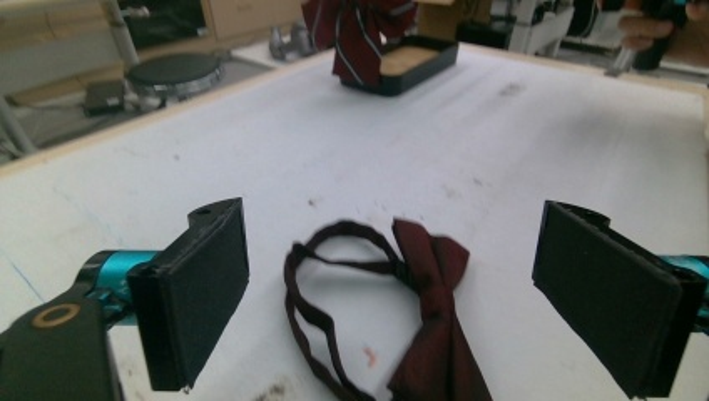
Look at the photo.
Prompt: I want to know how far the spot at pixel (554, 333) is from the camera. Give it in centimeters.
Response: Approximately 20.2 centimeters

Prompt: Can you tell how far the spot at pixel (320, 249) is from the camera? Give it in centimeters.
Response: Approximately 25.3 centimeters

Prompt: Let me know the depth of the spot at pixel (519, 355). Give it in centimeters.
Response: Approximately 19.2 centimeters

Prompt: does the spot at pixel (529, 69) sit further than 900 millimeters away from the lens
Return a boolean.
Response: False

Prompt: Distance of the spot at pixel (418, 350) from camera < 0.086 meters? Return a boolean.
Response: False

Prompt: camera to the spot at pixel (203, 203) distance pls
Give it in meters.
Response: Approximately 0.295 meters

